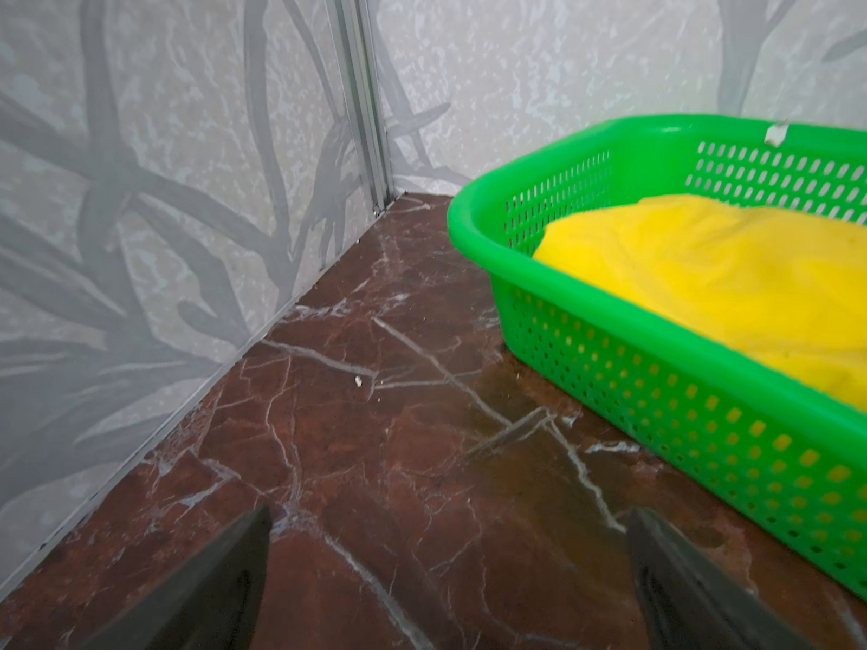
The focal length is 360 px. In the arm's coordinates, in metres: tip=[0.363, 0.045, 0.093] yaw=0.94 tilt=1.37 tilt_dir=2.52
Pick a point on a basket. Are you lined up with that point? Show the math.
Basket: pixel (715, 428)
Going straight down, the gripper lands at: (457, 630)
Error right in the picture: about 0.109 m
Error up in the picture: about 0.047 m
Picture right, in the arm's axes = (cos(yaw), sin(yaw)) = (cos(0.94), sin(0.94)) = (0.590, 0.808)
Picture up, in the arm's axes = (-sin(yaw), cos(yaw)) = (-0.808, 0.590)
Move = error right * picture right + error up * picture up = 0.109 * (0.590, 0.808) + 0.047 * (-0.808, 0.590) = (0.026, 0.116) m
Target = tip + move = (0.363, 0.045) + (0.026, 0.116) = (0.389, 0.161) m
Length of the move = sqrt(0.026^2 + 0.116^2) = 0.119 m
Lined up (within 0.02 m)? 0.119 >= 0.02, so no
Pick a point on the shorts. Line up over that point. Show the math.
Shorts: pixel (770, 282)
Going straight down, the gripper lands at: (457, 630)
Error right in the picture: about 0.145 m
Error up in the picture: about 0.092 m
Picture right, in the arm's axes = (cos(yaw), sin(yaw)) = (cos(0.94), sin(0.94)) = (0.590, 0.808)
Picture up, in the arm's axes = (-sin(yaw), cos(yaw)) = (-0.808, 0.590)
Move = error right * picture right + error up * picture up = 0.145 * (0.590, 0.808) + 0.092 * (-0.808, 0.590) = (0.011, 0.171) m
Target = tip + move = (0.363, 0.045) + (0.011, 0.171) = (0.374, 0.216) m
Length of the move = sqrt(0.011^2 + 0.171^2) = 0.171 m
Lined up before the move (within 0.02 m)? 0.171 >= 0.02, so no
